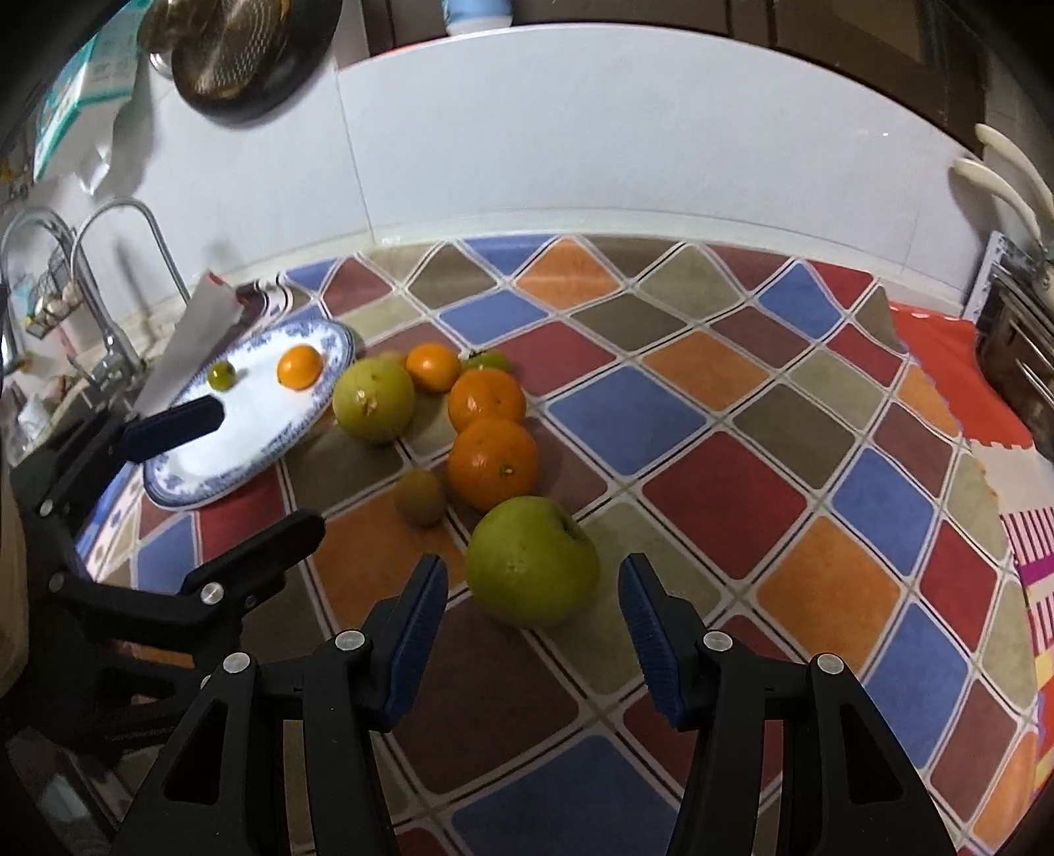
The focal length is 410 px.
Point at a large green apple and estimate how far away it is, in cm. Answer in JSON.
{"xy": [532, 565], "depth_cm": 12.9}
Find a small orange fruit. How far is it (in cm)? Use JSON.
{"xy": [302, 363], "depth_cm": 26.1}
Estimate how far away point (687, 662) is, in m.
0.071
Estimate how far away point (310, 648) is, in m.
0.151
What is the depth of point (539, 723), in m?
0.130
